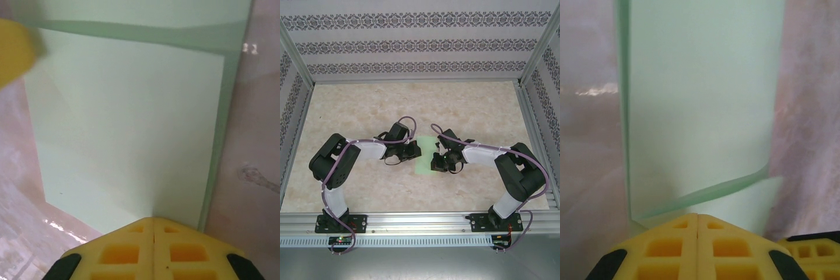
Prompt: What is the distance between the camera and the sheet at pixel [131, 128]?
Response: 8.6 cm

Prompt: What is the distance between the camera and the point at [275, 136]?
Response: 6.0 cm

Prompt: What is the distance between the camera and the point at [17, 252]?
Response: 19.8 cm

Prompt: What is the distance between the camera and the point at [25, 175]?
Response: 14.2 cm

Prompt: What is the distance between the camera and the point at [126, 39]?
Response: 7.5 cm

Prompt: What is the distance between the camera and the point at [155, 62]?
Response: 7.2 cm

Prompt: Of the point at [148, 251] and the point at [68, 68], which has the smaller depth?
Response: the point at [148, 251]

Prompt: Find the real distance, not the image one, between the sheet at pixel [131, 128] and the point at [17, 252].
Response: 18.0 cm

